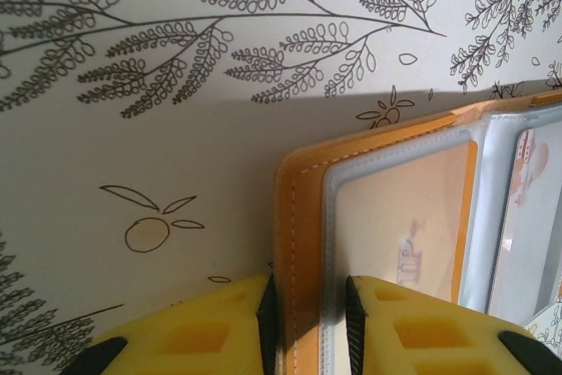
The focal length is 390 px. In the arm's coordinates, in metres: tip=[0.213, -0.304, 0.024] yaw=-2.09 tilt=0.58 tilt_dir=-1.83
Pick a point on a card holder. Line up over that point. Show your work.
Card holder: pixel (405, 205)
Spot straight below the gripper: (312, 293)
Gap right in the picture ~ 0.028 m
Gap up in the picture ~ 0.016 m
Picture right, in the arm's axes = (cos(yaw), sin(yaw)) = (cos(-2.09), sin(-2.09)) = (-0.496, -0.868)
Picture up, in the arm's axes = (-sin(yaw), cos(yaw)) = (0.868, -0.496)
Move = gap right * picture right + gap up * picture up = 0.028 * (-0.496, -0.868) + 0.016 * (0.868, -0.496) = (0.000, -0.032) m
Goal = tip + move = (0.213, -0.304) + (0.000, -0.032) = (0.213, -0.336) m
Length of the move = sqrt(0.000**2 + (-0.032)**2) = 0.032 m
Lined up to begin with (within 0.02 m)? 0.032 >= 0.02, so no
